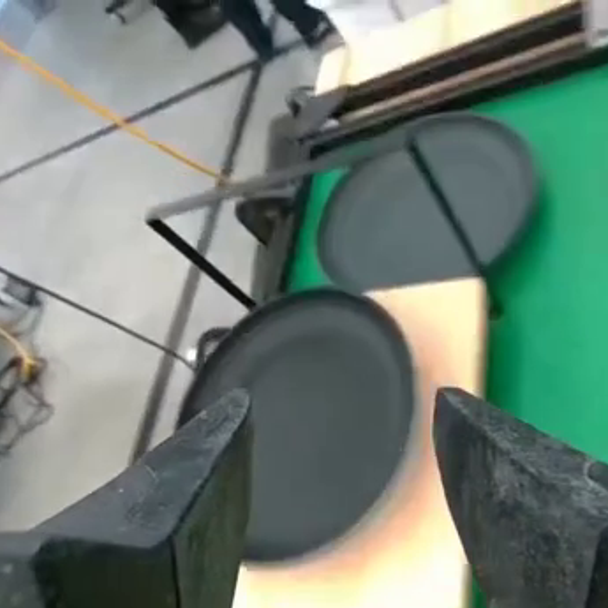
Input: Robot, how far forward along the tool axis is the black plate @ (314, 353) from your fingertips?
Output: 27.5 cm
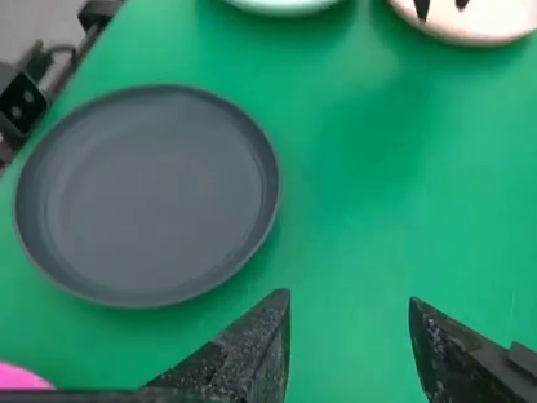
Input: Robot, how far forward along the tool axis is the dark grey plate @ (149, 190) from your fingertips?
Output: 21.9 cm
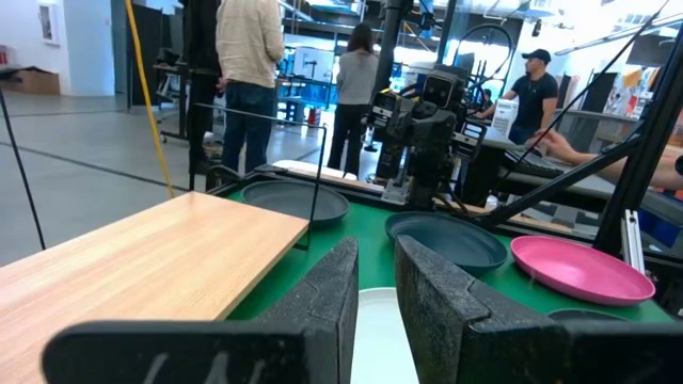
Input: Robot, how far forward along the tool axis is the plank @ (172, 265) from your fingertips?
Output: 22.2 cm
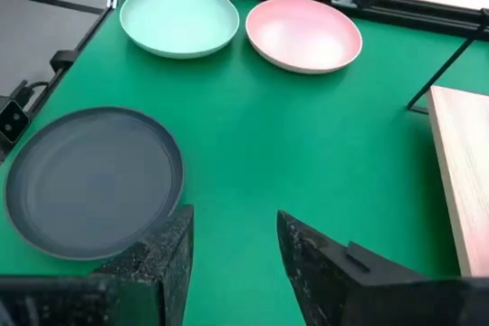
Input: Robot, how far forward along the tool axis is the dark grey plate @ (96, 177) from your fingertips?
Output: 21.5 cm
